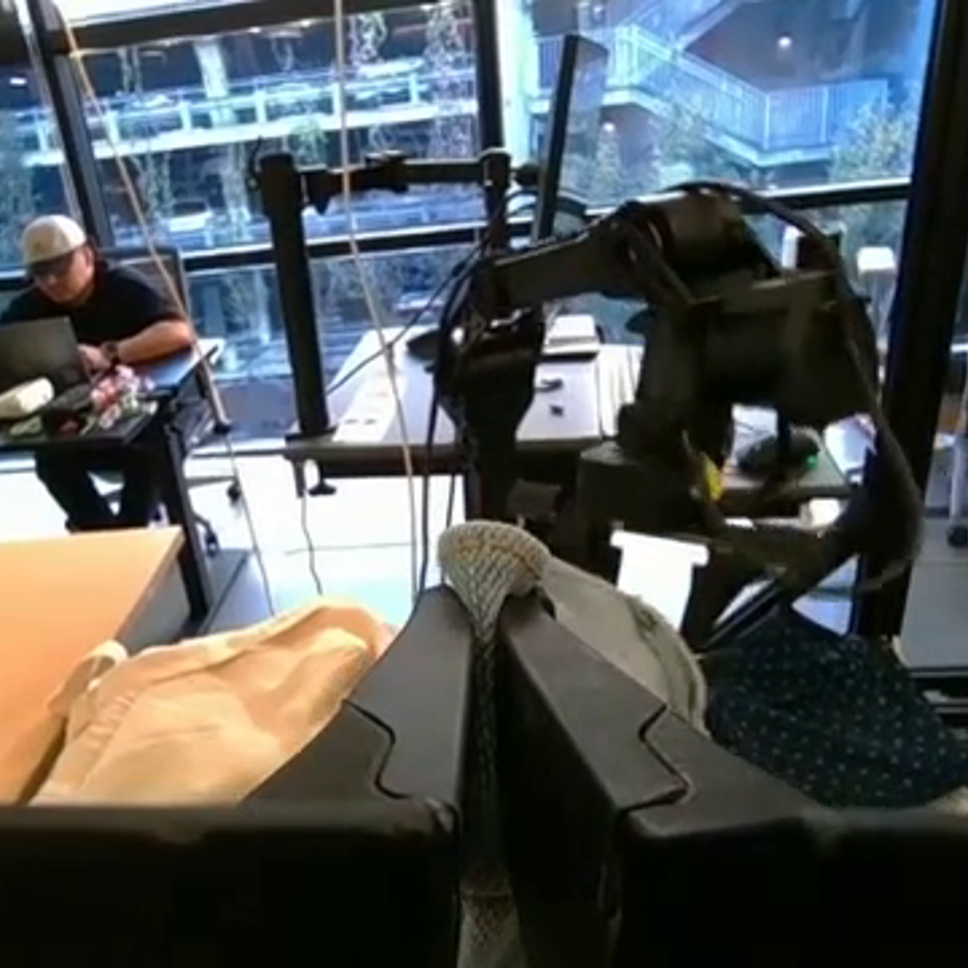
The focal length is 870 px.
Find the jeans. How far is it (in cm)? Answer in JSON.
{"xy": [68, 469], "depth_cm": 228.4}
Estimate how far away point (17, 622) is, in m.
1.20
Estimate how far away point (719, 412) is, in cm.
48.7
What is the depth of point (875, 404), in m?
0.43
